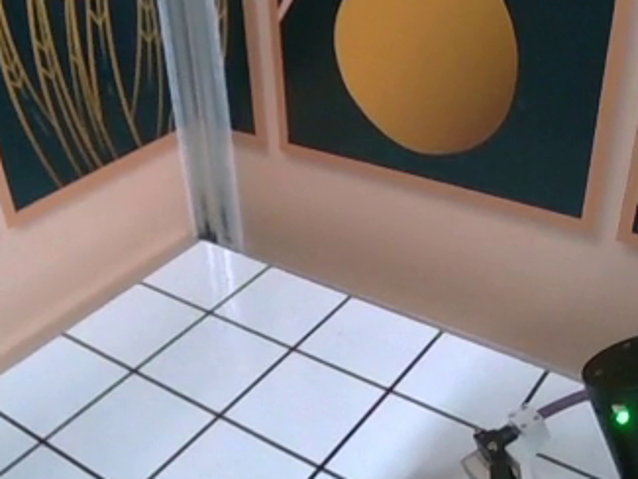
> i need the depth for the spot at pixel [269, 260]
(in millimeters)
896
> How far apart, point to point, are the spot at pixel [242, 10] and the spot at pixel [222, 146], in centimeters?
15.4
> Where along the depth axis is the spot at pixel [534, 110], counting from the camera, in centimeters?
63.7
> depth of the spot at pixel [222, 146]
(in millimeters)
855
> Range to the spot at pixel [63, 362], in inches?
27.2
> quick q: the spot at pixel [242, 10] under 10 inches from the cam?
No.
